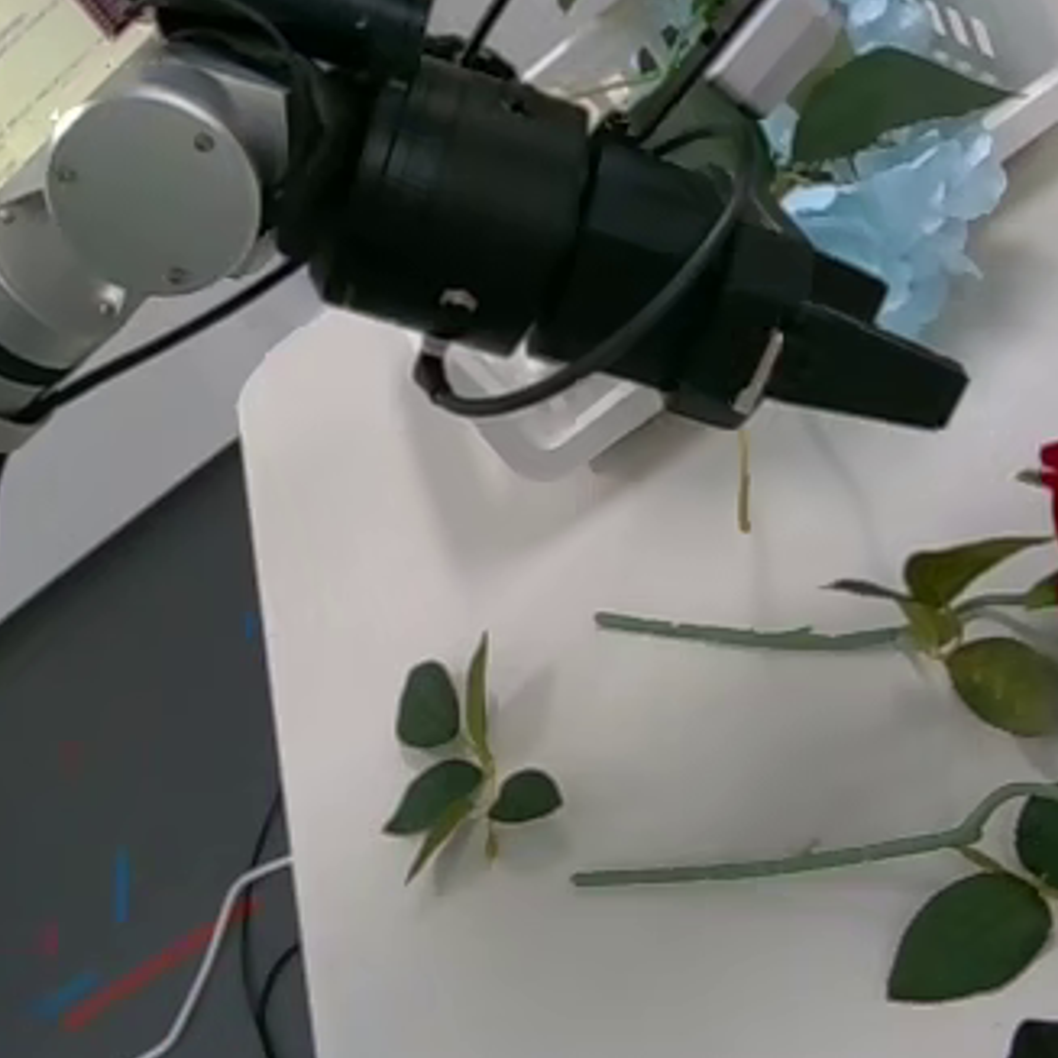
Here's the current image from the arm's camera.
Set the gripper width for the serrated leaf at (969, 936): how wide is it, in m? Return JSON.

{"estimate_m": 0.045}

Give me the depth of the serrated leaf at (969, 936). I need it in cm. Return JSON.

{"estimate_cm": 41.2}

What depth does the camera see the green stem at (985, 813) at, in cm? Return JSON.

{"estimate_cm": 43.6}

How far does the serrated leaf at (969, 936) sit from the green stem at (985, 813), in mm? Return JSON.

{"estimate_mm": 44}

